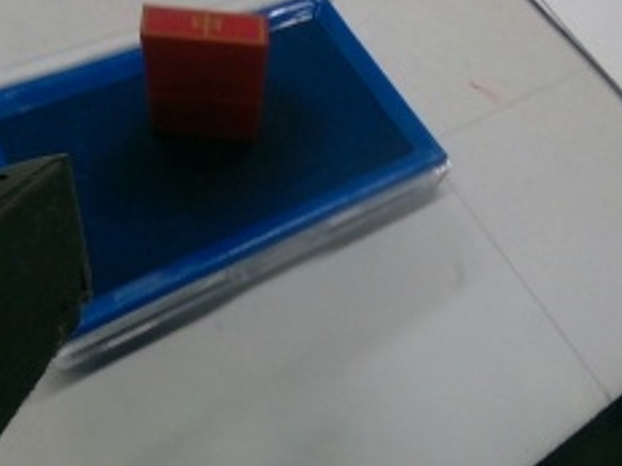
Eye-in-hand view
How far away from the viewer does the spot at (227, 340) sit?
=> 6.9 inches
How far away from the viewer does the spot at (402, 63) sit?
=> 9.2 inches
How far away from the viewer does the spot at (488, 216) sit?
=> 8.1 inches
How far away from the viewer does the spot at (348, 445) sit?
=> 6.5 inches
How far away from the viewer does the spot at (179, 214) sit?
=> 6.8 inches
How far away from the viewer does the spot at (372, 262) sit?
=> 7.6 inches
